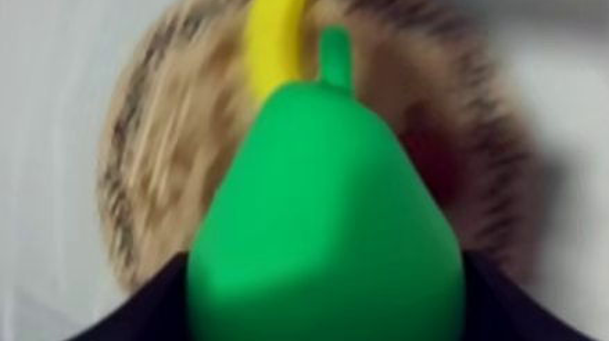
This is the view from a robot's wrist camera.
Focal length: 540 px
How far is point (204, 93) from me, looking through this camera?
Roughly 36.6cm
Is the camera closer to point (103, 258) than to point (591, 252)?
No
Of point (42, 298) and point (376, 36), which has the smaller depth?
Point (376, 36)
